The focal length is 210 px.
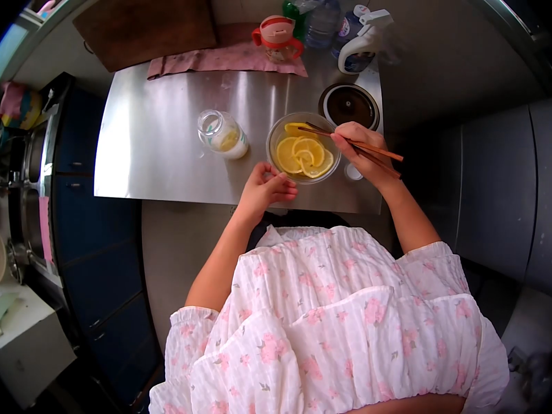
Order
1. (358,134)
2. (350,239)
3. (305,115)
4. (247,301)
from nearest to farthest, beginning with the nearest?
(247,301), (358,134), (350,239), (305,115)

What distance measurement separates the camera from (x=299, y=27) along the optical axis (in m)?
0.39

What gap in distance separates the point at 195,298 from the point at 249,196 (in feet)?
0.66

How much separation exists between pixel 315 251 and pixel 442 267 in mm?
204

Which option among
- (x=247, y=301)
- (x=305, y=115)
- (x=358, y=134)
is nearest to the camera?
(x=247, y=301)

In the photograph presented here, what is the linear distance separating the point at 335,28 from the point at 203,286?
1.976ft

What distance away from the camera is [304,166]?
412mm

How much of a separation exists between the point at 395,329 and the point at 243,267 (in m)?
0.18

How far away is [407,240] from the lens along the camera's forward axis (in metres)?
0.32

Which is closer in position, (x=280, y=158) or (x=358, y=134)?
(x=358, y=134)

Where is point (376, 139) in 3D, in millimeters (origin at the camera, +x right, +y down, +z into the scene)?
(144, -99, 272)

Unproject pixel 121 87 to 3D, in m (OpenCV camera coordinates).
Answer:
(-1.362, -1.057, 1.282)

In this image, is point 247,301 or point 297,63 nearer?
point 247,301

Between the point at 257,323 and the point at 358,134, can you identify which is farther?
the point at 358,134

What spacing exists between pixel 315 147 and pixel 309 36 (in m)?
0.30

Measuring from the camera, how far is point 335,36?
14.59 inches

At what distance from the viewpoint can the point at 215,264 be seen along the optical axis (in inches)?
13.29

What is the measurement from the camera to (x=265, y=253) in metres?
0.26

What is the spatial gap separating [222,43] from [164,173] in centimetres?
142.8

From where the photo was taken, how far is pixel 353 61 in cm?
36.5

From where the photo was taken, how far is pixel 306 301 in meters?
0.21

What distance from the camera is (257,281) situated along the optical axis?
22.7 cm

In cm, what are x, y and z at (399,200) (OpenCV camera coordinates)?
(19.9, -1.1, 30.2)
